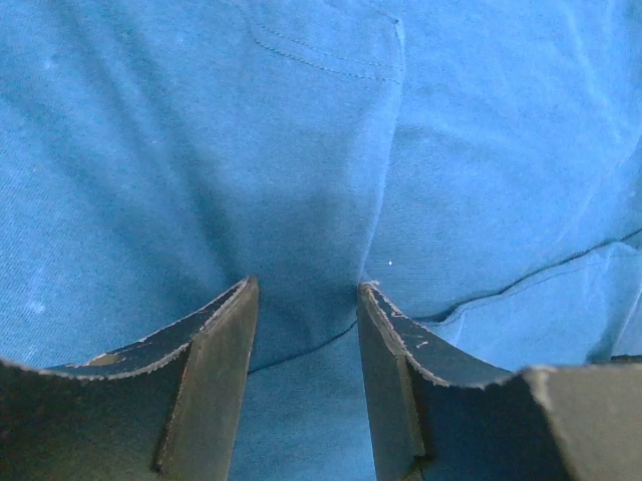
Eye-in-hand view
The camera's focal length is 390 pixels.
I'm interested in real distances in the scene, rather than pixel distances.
Pixel <597, 285> and pixel <506, 215> sit about 104 millimeters from each other.
Relative to pixel <298, 404>, pixel <597, 285> is further back by 90 millimeters.
Taking depth into account, pixel <384, 420> and pixel <347, 185> are 92 millimeters apart.
Comparing how far pixel <384, 420> and pixel <347, 185> are from the camera, the farther is pixel <347, 185>.
